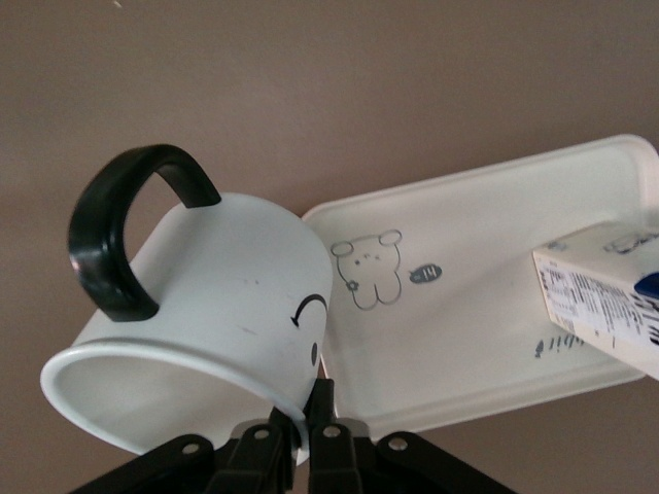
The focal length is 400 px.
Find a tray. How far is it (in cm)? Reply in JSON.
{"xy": [440, 339], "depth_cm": 35.2}
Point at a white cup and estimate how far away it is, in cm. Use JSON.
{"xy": [200, 360], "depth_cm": 10.8}
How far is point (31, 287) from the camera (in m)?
0.328
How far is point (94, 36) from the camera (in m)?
0.292
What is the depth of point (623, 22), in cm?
30.8
